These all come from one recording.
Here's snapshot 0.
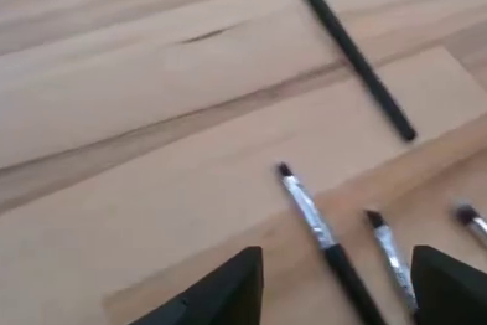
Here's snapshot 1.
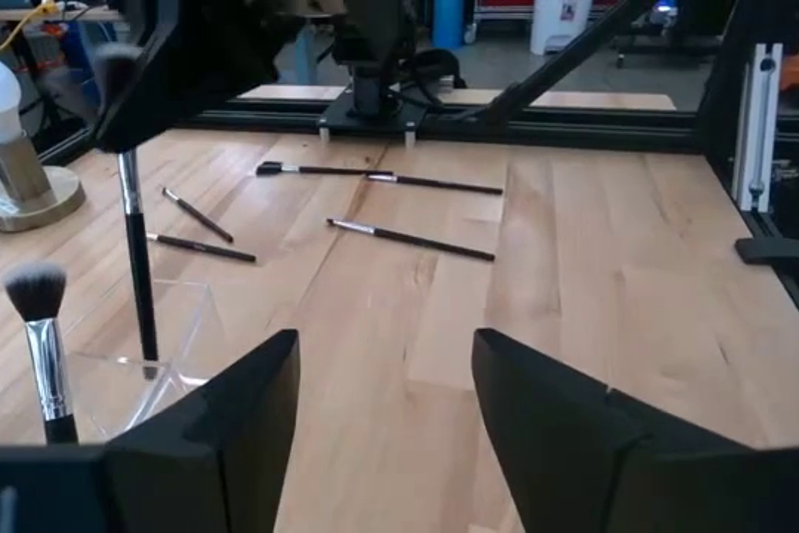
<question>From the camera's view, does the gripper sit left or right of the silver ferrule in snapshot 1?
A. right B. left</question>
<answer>A. right</answer>
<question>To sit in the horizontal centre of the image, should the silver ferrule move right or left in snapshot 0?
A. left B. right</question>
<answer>A. left</answer>
